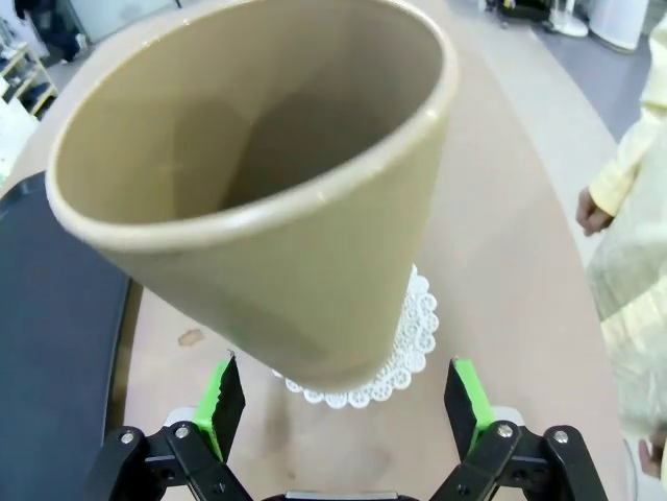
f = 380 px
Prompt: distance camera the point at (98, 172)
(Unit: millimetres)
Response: Close to 78 millimetres.

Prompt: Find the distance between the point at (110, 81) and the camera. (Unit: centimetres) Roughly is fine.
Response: Close to 8 centimetres.

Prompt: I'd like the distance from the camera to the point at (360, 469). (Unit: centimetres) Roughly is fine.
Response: Approximately 16 centimetres.

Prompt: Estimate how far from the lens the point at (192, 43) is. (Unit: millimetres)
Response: It's roughly 92 millimetres from the lens.

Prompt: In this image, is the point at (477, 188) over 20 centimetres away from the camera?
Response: Yep

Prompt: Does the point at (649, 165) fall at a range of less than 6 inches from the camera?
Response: Nope

